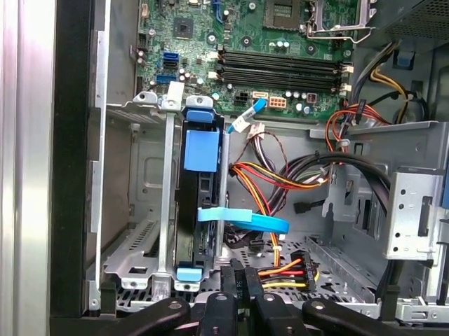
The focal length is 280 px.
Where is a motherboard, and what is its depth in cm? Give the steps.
Position in the image: (236, 52)
Endpoints: (136, 49), (350, 63)
Size in the image = sqrt((350 - 136)^2 + (63 - 49)^2) = 214 px
Real size: about 23.7 cm
Depth = focal length * real size / size in the image = 280 * 23.7 / 214 = 31.0 cm
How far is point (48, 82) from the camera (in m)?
0.321
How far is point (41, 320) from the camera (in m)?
0.162
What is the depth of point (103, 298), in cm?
17.2
